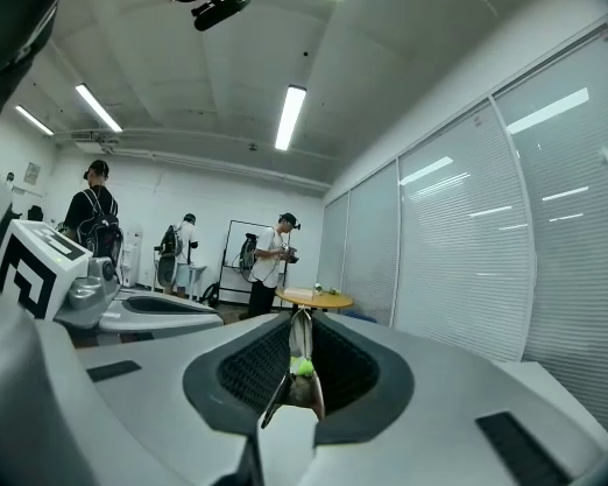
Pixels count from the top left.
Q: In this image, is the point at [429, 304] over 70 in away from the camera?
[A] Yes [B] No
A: [B]
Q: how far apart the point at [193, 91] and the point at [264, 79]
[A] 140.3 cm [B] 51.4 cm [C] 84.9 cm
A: [A]
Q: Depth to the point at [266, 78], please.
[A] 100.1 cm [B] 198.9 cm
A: [B]
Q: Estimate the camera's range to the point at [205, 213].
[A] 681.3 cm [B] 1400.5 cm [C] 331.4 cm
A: [C]
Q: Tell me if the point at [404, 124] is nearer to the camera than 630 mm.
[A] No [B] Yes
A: [A]
